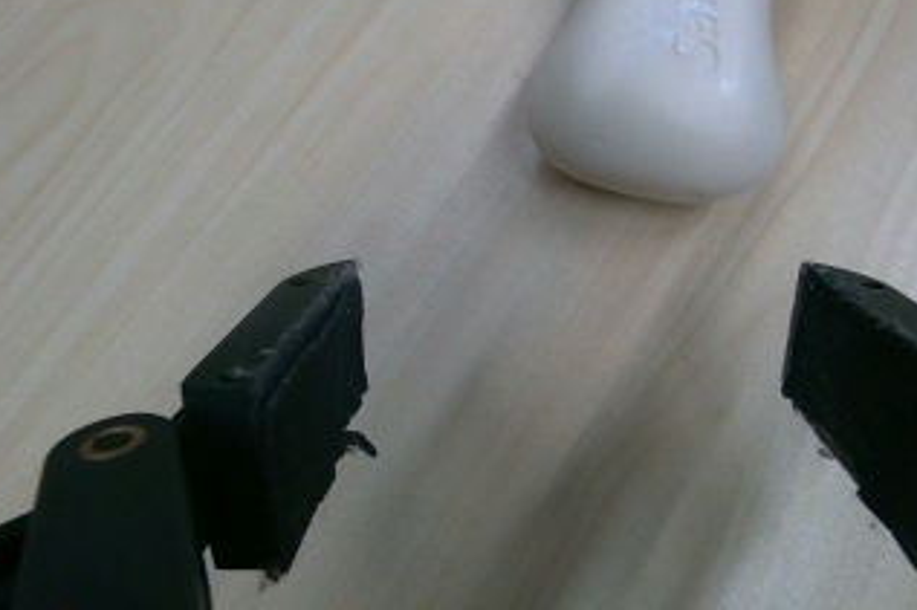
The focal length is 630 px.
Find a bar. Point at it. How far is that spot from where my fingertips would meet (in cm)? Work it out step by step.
Where the fingertips would meet: at (574, 305), depth: about 11.4 cm
Bar: at (660, 76), depth: about 11.6 cm
Forward = object depth - fingertip depth = 11.6 - 11.4 = 0.2 cm
Right of the fingertips: about 1.6 cm
Down from the fingertips: about -4.2 cm
Distance = sqrt(forward^2 + right^2 + down^2) = sqrt(0.2^2 + 1.6^2 + (-4.2)^2) = 4.5 cm
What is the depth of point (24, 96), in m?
0.159
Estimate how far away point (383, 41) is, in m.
0.157
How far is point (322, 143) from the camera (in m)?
0.151
